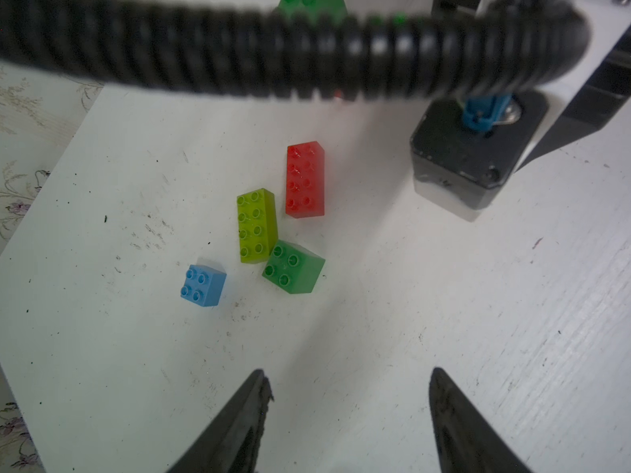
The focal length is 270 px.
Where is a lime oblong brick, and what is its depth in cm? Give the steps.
Pixel: (256, 210)
Edges: (255, 190), (260, 262)
Apparent size = √((260 - 255)² + (262 - 190)²) = 72 px
Actual size ≈ 6.5 cm
Distance from the camera = focal length · actual size / apparent size = 270 · 6.5 / 72 = 24.4 cm
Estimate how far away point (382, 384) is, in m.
0.216
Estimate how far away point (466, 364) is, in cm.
20.1
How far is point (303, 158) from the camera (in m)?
0.253
